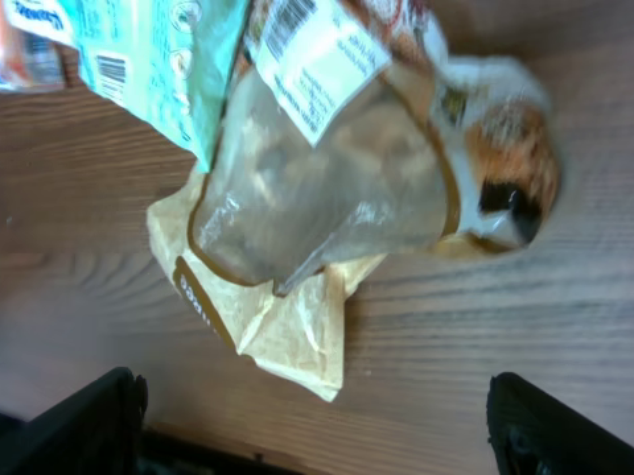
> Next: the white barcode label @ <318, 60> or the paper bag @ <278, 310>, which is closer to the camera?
The nearer one is the white barcode label.
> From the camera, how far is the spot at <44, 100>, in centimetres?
That's 26.5 centimetres.
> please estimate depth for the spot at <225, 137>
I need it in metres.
0.195 metres or so.
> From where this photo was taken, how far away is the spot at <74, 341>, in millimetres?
I'd estimate 408 millimetres.
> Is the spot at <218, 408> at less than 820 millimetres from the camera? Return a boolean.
true
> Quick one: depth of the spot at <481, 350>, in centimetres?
Depth: 21.3 centimetres.
